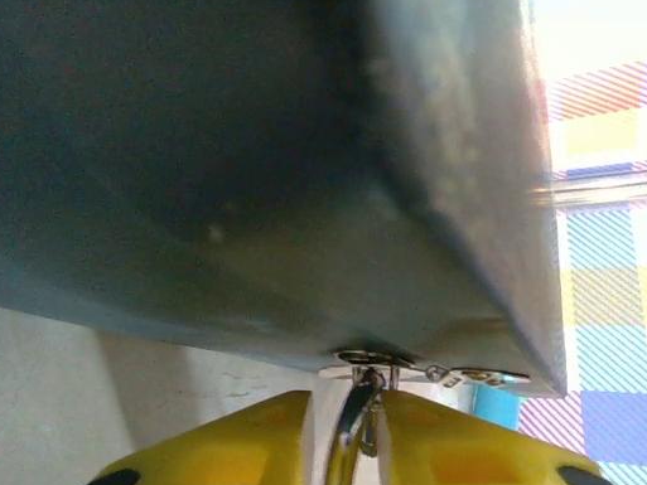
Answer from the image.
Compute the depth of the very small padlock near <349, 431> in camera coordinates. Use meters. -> Approx. 0.102 m.
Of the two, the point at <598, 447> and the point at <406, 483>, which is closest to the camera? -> The point at <406, 483>.
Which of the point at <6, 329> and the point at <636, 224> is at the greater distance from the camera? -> The point at <636, 224>.
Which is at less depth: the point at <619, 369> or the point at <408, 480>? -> The point at <408, 480>.
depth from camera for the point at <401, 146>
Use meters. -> Approx. 0.038 m.
